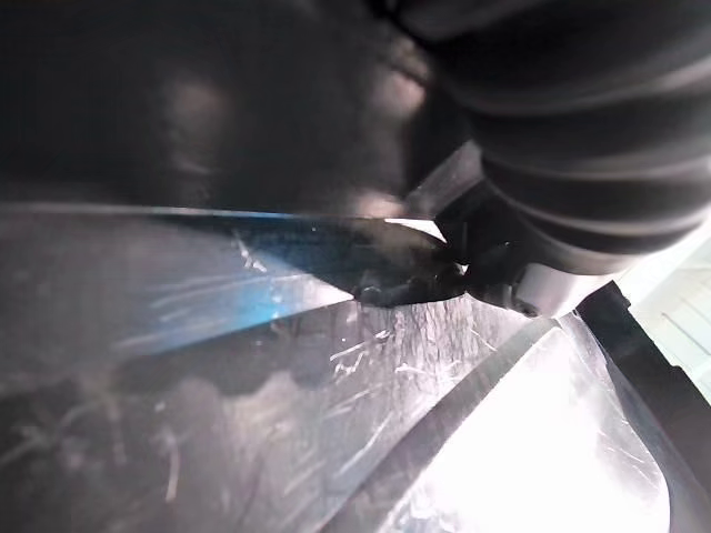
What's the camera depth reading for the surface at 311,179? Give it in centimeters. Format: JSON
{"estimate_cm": 8.4}
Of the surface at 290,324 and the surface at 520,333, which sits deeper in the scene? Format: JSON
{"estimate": "surface at 520,333"}
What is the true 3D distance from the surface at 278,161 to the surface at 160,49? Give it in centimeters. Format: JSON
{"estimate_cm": 4.1}
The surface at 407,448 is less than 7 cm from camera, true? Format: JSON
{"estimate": false}
